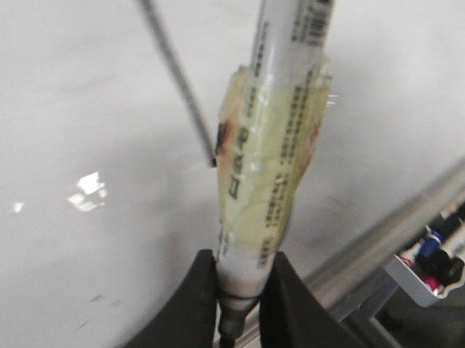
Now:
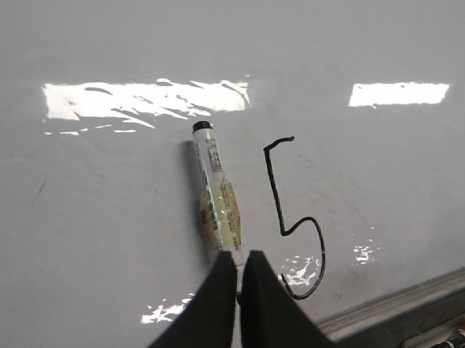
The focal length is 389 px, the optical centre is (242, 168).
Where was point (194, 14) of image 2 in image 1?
out of view
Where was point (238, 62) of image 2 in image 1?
out of view
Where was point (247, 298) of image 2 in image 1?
on the gripper
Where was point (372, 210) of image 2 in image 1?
[363, 93]
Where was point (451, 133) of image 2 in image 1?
out of view
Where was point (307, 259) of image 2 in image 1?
hidden
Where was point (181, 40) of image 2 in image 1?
out of view
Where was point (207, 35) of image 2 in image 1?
out of view
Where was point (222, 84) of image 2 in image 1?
out of view
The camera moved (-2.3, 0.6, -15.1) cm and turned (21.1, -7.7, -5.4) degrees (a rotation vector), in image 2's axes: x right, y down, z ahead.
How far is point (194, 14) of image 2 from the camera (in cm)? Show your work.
In image 1: out of view, so can't triangulate
Depth by eye ≈ 31.6 cm
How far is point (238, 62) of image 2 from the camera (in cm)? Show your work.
In image 1: out of view, so can't triangulate
Depth by eye ≈ 32.5 cm
